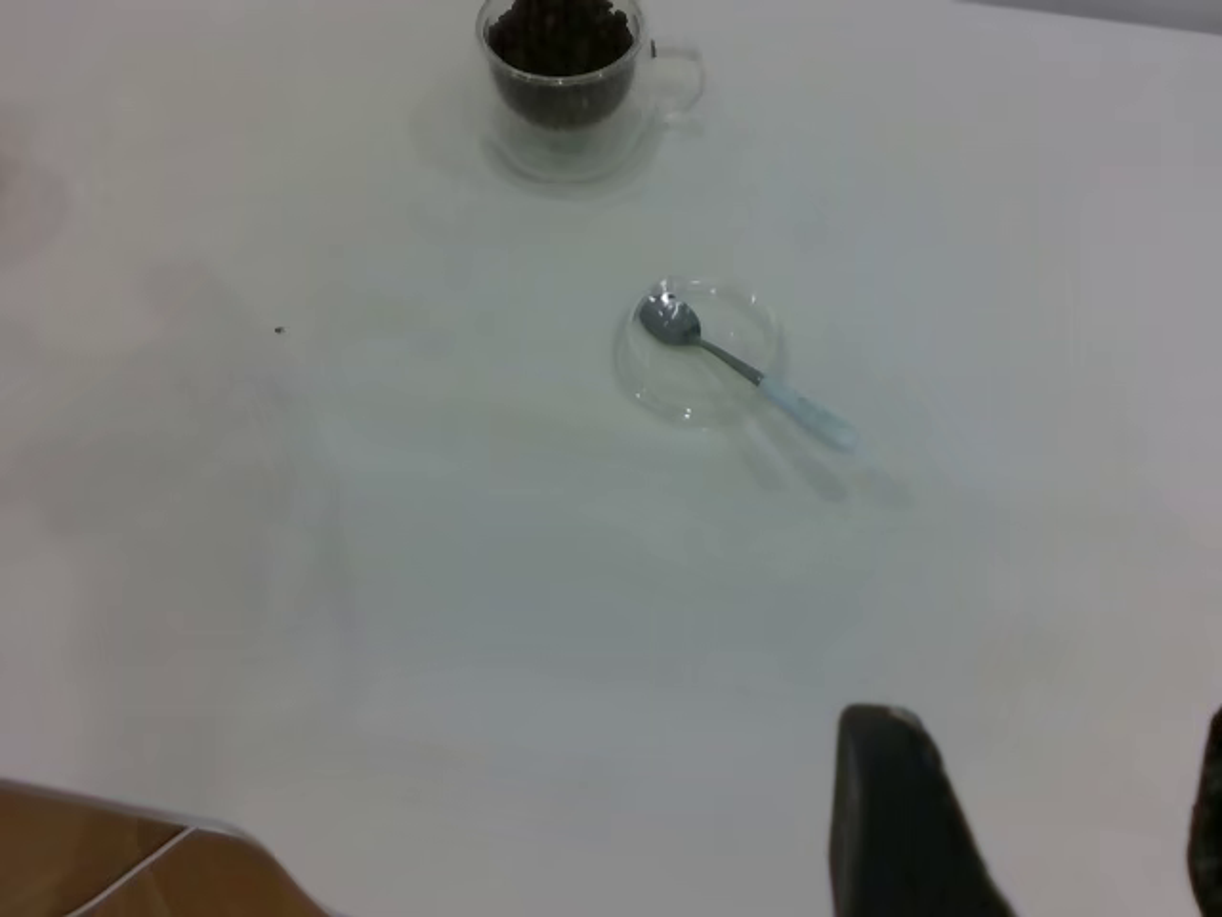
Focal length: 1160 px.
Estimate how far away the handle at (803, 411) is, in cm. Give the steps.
Actual size: about 5.6 cm
Endpoints: (760, 382), (856, 447)
Apparent size = sqrt((856 - 760)^2 + (447 - 382)^2) = 116 px
Depth = focal length * actual size / apparent size = 1160 * 5.6 / 116 = 56.0 cm
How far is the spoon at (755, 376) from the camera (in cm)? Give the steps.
Actual size: about 12.9 cm
Endpoints: (642, 301), (856, 444)
Apparent size = sqrt((856 - 642)^2 + (444 - 301)^2) = 257 px
Depth = focal length * actual size / apparent size = 1160 * 12.9 / 257 = 58.2 cm
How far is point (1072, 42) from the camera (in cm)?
68.8
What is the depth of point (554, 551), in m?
0.517
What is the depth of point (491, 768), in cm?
46.6
